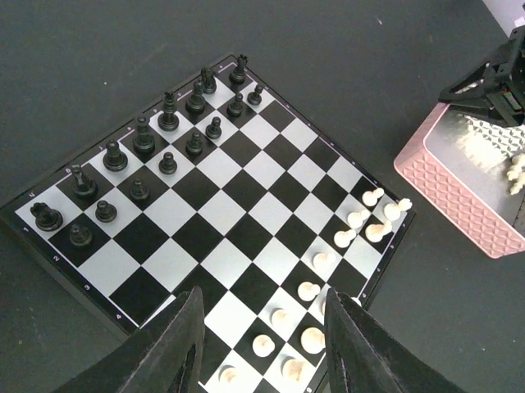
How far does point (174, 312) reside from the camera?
0.248 feet

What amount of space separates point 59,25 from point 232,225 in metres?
0.281

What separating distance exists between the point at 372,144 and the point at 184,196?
0.795 ft

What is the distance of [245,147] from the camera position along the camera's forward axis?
0.320m

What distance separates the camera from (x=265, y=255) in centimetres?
28.2

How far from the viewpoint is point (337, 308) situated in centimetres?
8.0

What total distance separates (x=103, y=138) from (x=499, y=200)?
0.478 meters

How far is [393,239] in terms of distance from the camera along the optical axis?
33.0cm

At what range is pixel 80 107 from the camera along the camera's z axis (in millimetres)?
302

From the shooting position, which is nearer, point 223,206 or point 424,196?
point 223,206

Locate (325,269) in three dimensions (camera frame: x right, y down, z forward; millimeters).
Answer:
(55, 64, 290)

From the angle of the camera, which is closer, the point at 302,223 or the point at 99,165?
the point at 99,165

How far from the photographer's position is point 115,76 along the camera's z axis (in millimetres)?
327

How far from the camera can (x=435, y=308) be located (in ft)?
1.087

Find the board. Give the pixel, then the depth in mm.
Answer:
(56, 258), 235 mm

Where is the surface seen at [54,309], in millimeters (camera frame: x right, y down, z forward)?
(-154, 82, 235)

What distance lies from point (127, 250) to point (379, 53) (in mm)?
437

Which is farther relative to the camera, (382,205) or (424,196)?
(424,196)
